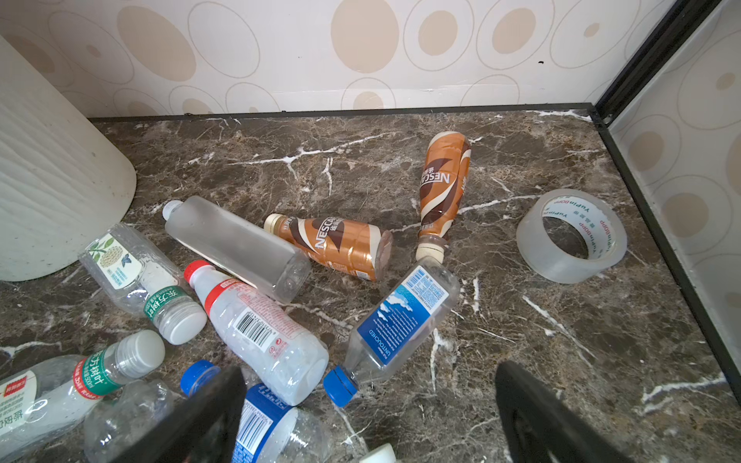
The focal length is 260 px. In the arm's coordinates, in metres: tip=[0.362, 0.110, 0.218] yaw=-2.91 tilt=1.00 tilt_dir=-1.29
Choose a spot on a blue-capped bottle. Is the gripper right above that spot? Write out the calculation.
Blue-capped bottle: at (395, 328)
Going straight down, the gripper lands at: (382, 385)
Offset right in the picture ≈ 0.014 m
Offset up in the picture ≈ 0.043 m
Picture right, in the arm's axes = (cos(yaw), sin(yaw)) = (cos(-2.91), sin(-2.91)) = (-0.973, -0.230)
Picture up, in the arm's axes = (-sin(yaw), cos(yaw)) = (0.230, -0.973)
Move = offset right × picture right + offset up × picture up = 0.014 × (-0.973, -0.230) + 0.043 × (0.230, -0.973) = (-0.004, -0.045) m
Target = tip + move = (0.362, 0.110) + (-0.004, -0.045) = (0.358, 0.065) m
Distance to move = √((-0.004)² + (-0.045)²) = 0.045 m
Lined up (within 0.02 m)? 0.045 ≥ 0.02, so no
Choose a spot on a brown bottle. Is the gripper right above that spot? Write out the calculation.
Brown bottle: at (348, 245)
Going straight down, the gripper lands at: (382, 385)
Offset right in the picture ≈ -0.031 m
Offset up in the picture ≈ 0.124 m
Picture right, in the arm's axes = (cos(yaw), sin(yaw)) = (cos(-2.91), sin(-2.91)) = (-0.973, -0.230)
Picture up, in the arm's axes = (-sin(yaw), cos(yaw)) = (0.230, -0.973)
Move = offset right × picture right + offset up × picture up = -0.031 × (-0.973, -0.230) + 0.124 × (0.230, -0.973) = (0.059, -0.114) m
Target = tip + move = (0.362, 0.110) + (0.059, -0.114) = (0.421, -0.004) m
Distance to move = √(0.059² + (-0.114)²) = 0.128 m
Lined up (within 0.02 m)? 0.128 ≥ 0.02, so no
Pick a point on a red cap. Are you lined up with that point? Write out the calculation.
Red cap: at (197, 264)
Going straight down, the gripper lands at: (382, 385)
Offset right in the picture ≈ -0.220 m
Offset up in the picture ≈ 0.121 m
Picture right, in the arm's axes = (cos(yaw), sin(yaw)) = (cos(-2.91), sin(-2.91)) = (-0.973, -0.230)
Picture up, in the arm's axes = (-sin(yaw), cos(yaw)) = (0.230, -0.973)
Move = offset right × picture right + offset up × picture up = -0.220 × (-0.973, -0.230) + 0.121 × (0.230, -0.973) = (0.242, -0.067) m
Target = tip + move = (0.362, 0.110) + (0.242, -0.067) = (0.604, 0.043) m
Distance to move = √(0.242² + (-0.067)²) = 0.251 m
Lined up (within 0.02 m)? 0.251 ≥ 0.02, so no
